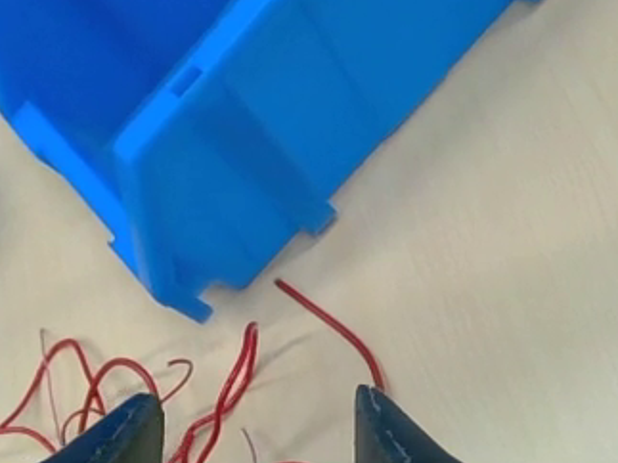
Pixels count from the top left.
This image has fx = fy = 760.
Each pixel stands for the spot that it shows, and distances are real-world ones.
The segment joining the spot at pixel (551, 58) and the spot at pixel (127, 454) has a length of 0.265 m.
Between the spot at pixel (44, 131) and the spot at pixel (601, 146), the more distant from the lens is the spot at pixel (44, 131).
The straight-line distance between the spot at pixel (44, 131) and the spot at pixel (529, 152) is 0.213 m.
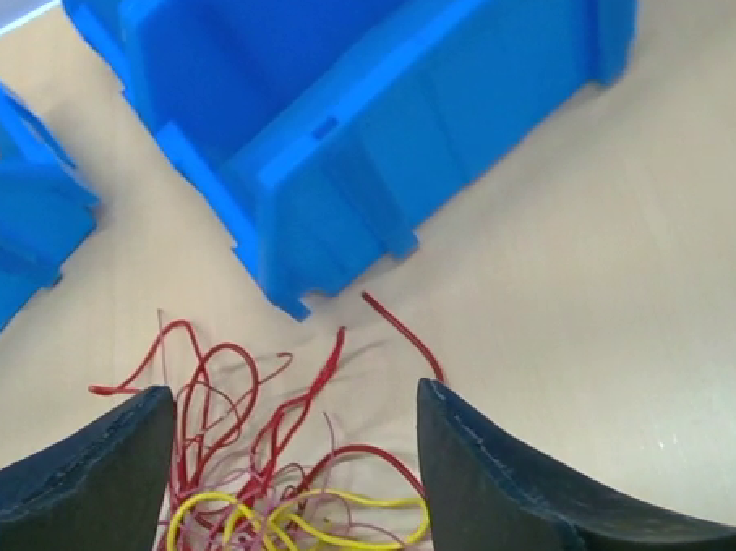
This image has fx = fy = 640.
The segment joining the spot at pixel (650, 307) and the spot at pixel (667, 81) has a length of 0.118 m.
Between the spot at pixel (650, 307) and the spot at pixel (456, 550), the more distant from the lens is the spot at pixel (650, 307).
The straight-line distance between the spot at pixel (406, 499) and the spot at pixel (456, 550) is 0.191 m.
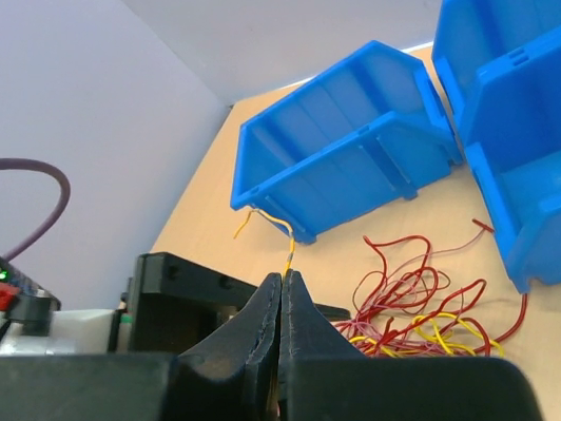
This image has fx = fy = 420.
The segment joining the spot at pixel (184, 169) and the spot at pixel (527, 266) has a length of 0.735 m.
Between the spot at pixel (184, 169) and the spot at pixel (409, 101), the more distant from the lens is the spot at pixel (184, 169).
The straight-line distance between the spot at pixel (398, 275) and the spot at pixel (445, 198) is 0.097 m.
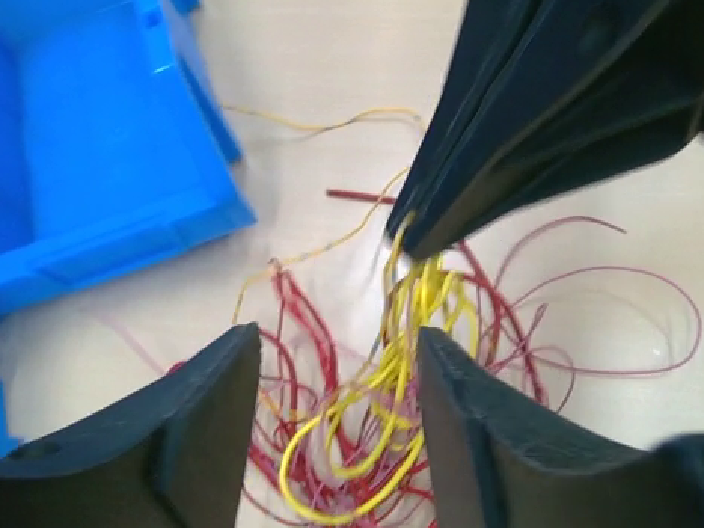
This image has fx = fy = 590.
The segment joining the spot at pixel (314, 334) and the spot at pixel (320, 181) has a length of 0.093 m.
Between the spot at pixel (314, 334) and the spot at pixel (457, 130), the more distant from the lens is the spot at pixel (314, 334).
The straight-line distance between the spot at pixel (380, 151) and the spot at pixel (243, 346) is 0.241 m.
